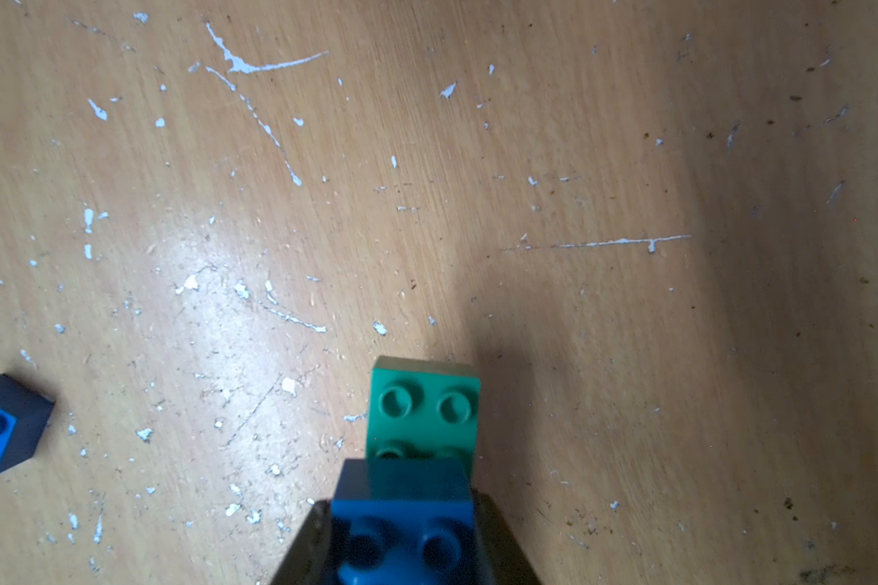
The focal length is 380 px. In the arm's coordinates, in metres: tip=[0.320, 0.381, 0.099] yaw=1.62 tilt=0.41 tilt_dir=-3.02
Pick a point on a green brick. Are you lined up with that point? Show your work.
Green brick: at (422, 408)
Where the gripper would land: (389, 521)
Error right in the picture ≈ 0.008 m
Error up in the picture ≈ 0.023 m
Picture right, in the arm's axes = (cos(yaw), sin(yaw)) = (cos(1.62), sin(1.62)) = (-0.049, 0.999)
Picture up, in the arm's axes = (-sin(yaw), cos(yaw)) = (-0.999, -0.049)
Move = error right × picture right + error up × picture up = 0.008 × (-0.049, 0.999) + 0.023 × (-0.999, -0.049) = (-0.023, 0.007) m
Target = tip + move = (0.320, 0.381) + (-0.023, 0.007) = (0.297, 0.388) m
Length of the move = √((-0.023)² + 0.007²) = 0.024 m
Lined up (within 0.02 m)? 0.024 ≥ 0.02, so no
